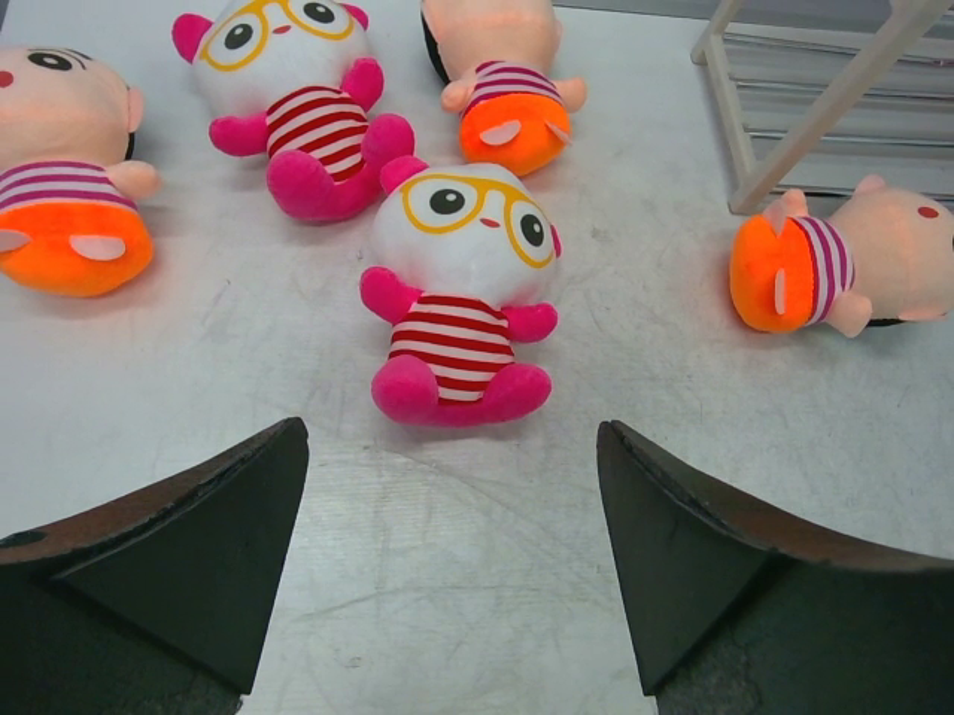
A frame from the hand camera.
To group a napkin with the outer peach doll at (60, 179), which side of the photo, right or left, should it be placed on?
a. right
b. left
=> b. left
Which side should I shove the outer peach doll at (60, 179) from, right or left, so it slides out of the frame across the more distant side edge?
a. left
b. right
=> a. left
